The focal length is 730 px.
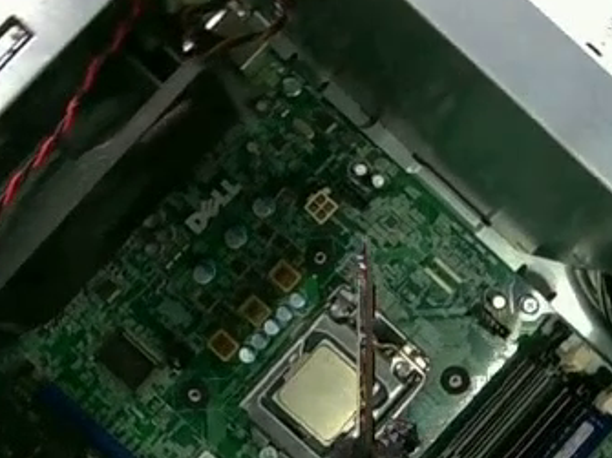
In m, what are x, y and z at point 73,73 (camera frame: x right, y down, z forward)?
(-0.048, -0.032, 0.149)

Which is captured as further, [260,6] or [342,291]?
[342,291]

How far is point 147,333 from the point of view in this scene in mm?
297

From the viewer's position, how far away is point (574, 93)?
15.5 centimetres

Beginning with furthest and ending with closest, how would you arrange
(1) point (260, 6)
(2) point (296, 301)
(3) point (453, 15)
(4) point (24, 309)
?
(2) point (296, 301)
(1) point (260, 6)
(4) point (24, 309)
(3) point (453, 15)

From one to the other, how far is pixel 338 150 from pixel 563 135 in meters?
0.148

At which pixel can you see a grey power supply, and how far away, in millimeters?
(601, 50), 154 millimeters

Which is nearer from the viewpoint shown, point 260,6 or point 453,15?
point 453,15

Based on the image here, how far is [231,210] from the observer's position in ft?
0.971

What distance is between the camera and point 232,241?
28.9cm

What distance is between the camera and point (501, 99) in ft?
0.524

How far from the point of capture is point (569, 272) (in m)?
0.311

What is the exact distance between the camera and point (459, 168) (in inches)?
10.61

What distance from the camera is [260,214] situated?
28.8 cm

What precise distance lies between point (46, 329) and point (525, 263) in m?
0.200

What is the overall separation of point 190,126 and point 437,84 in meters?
0.080

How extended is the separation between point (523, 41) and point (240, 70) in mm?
137

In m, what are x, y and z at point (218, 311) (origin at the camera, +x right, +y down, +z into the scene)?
(-0.035, 0.033, 0.297)
